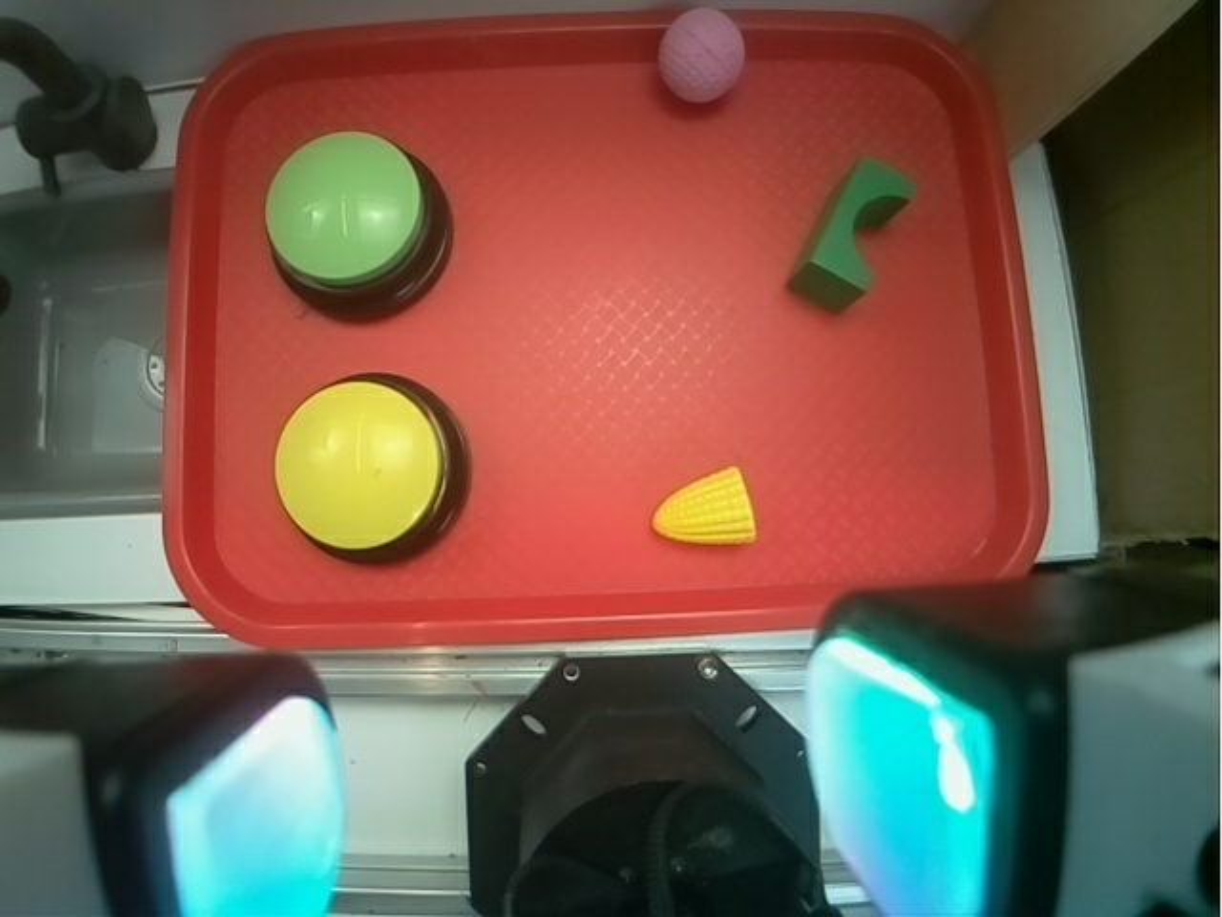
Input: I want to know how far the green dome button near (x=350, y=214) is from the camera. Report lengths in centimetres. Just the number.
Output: 27.3
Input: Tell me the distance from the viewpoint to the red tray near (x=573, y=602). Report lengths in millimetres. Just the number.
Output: 290
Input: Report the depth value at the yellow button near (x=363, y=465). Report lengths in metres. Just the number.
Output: 0.257
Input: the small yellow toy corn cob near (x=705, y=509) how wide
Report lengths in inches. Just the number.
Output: 1.2
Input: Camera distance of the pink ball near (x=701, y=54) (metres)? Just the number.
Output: 0.289
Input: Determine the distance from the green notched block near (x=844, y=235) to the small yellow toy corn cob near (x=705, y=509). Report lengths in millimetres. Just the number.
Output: 139
